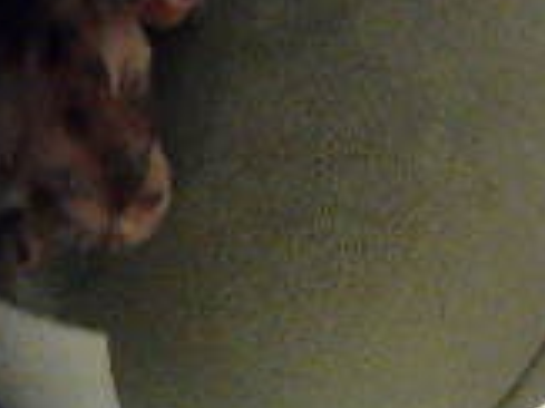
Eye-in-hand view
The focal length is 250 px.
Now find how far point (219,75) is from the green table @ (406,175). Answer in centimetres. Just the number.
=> 8.3
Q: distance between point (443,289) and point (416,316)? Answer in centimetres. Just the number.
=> 2.0
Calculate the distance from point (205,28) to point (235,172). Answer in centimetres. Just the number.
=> 5.2
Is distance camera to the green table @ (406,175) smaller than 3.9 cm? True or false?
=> False
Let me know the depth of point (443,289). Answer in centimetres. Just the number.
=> 11.1
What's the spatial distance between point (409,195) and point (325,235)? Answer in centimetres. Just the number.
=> 4.0
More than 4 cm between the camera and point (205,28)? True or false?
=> True
